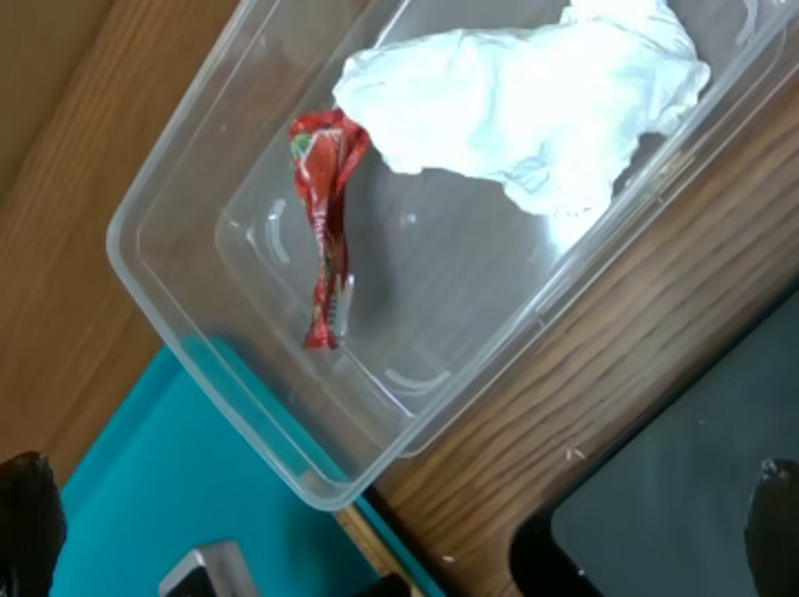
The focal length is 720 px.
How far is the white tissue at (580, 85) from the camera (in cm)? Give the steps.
Real size ≈ 15.8 cm
Edge pixels: (397, 172), (687, 35)
Size in pixels = √((687 − 397)² + (172 − 35)²) = 321 px
Distance from the camera = focal length × real size ÷ size in pixels = 720 × 15.8 ÷ 321 = 35.4 cm
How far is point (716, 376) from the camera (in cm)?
33.9
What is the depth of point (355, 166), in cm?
42.1
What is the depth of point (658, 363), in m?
0.352
